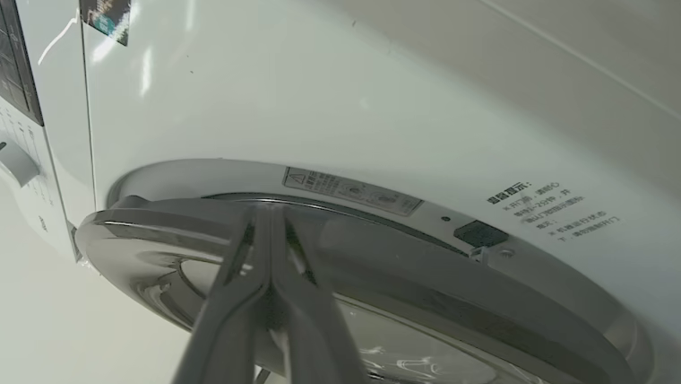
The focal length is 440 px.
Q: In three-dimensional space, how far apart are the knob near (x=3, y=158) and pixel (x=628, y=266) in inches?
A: 17.2 inches
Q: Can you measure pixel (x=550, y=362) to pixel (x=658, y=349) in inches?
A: 4.2 inches
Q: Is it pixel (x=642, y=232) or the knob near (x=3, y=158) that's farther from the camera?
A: the knob near (x=3, y=158)
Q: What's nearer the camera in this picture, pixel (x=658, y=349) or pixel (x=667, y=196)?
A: pixel (x=667, y=196)
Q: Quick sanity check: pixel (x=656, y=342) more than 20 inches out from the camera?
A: no
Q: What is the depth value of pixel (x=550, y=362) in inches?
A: 9.1 inches
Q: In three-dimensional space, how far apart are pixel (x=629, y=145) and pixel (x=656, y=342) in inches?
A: 5.6 inches
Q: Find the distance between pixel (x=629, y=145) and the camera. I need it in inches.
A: 8.1 inches
